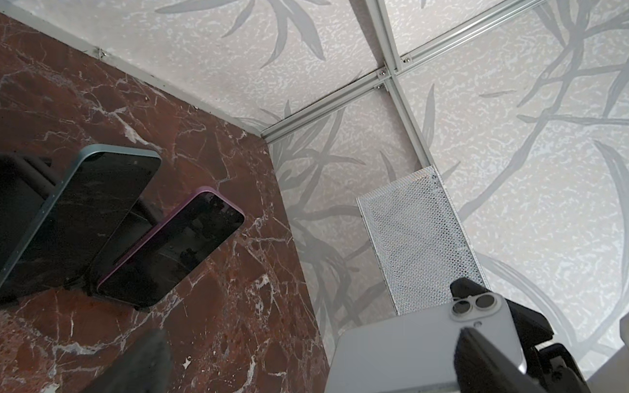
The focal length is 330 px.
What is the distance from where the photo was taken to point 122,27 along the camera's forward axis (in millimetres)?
459

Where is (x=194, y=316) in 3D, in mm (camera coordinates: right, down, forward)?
(-163, 150, 461)

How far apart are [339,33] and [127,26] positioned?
384 millimetres

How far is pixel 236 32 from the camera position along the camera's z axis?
546 mm

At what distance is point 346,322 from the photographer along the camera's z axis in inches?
32.50

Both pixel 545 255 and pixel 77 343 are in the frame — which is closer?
pixel 77 343

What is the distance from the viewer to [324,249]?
859 millimetres

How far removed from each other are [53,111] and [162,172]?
15.6 centimetres

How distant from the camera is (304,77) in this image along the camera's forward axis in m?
0.75

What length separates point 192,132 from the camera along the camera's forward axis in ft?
1.94

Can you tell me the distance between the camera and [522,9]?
0.71 meters

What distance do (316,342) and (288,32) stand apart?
2.014ft

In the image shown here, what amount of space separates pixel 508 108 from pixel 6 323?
869 millimetres

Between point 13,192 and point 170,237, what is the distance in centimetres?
14.2

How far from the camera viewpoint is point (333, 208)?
858mm

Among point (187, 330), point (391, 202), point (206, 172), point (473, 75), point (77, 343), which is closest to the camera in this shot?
point (77, 343)

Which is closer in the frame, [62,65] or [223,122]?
[62,65]

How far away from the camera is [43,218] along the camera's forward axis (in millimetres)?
231

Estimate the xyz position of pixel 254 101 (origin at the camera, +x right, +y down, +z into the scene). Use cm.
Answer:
(-14.5, -21.5, 76.6)

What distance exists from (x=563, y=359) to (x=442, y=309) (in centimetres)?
10.2

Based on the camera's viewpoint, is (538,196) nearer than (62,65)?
No

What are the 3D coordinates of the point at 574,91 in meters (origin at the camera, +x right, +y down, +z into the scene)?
(0.554, -0.211, 0.679)

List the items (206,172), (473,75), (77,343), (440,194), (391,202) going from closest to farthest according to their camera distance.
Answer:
(77,343) < (206,172) < (440,194) < (391,202) < (473,75)
